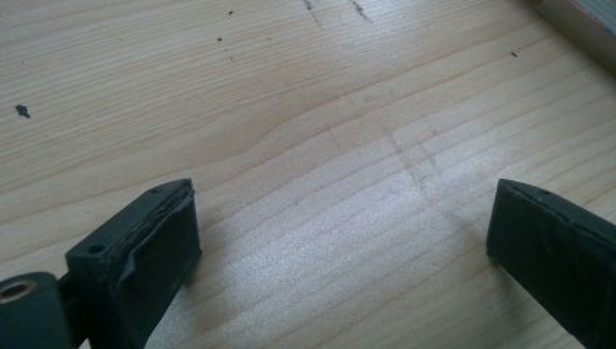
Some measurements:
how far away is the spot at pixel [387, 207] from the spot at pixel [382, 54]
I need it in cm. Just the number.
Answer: 6.9
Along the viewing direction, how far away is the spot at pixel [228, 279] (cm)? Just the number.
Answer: 9.5
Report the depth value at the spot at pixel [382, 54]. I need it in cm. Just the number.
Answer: 13.4
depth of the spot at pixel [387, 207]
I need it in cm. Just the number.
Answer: 10.4
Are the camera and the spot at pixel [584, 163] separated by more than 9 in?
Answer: no
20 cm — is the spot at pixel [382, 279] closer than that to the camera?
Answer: yes
